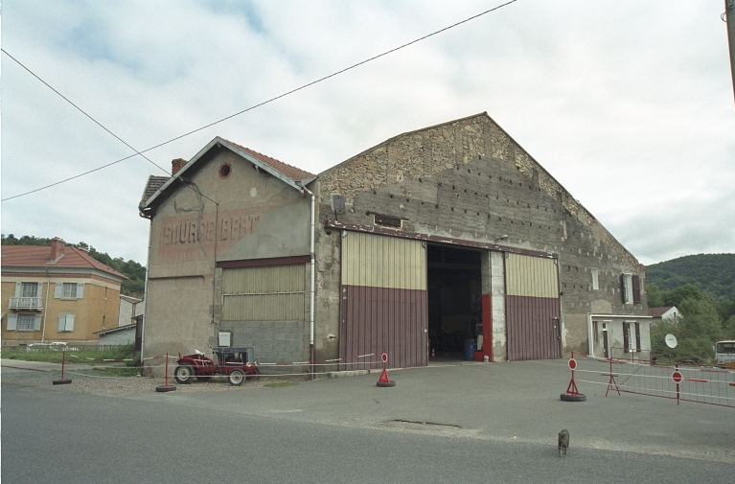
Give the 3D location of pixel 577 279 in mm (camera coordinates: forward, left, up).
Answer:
(27101, -10620, -1888)

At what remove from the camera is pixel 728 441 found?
789 centimetres

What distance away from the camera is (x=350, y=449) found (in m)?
7.08

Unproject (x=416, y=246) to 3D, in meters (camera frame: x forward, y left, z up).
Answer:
(20.15, -1.84, -0.18)

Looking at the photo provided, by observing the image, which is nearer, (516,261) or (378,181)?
(378,181)

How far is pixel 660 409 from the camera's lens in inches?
432

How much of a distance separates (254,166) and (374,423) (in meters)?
11.9

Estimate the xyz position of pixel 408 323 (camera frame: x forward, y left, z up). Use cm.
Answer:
(1950, -150, -296)

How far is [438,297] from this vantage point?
33124mm

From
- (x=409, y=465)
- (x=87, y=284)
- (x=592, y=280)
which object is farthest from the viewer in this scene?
(x=87, y=284)

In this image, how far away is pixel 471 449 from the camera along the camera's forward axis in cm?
708

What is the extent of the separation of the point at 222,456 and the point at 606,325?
2625 cm

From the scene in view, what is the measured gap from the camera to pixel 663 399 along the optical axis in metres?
12.8

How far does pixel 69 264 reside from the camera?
45.8 metres

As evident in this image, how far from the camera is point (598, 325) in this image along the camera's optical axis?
27992mm

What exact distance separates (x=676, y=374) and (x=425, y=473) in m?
7.78

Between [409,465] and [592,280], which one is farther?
[592,280]

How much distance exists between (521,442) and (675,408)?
5497mm

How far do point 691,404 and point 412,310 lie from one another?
9599 mm

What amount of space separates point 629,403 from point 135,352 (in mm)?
23068

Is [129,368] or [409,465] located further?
[129,368]

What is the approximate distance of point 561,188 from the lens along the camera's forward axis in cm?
2721

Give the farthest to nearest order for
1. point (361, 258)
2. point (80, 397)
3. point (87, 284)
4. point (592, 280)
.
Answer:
point (87, 284) → point (592, 280) → point (361, 258) → point (80, 397)
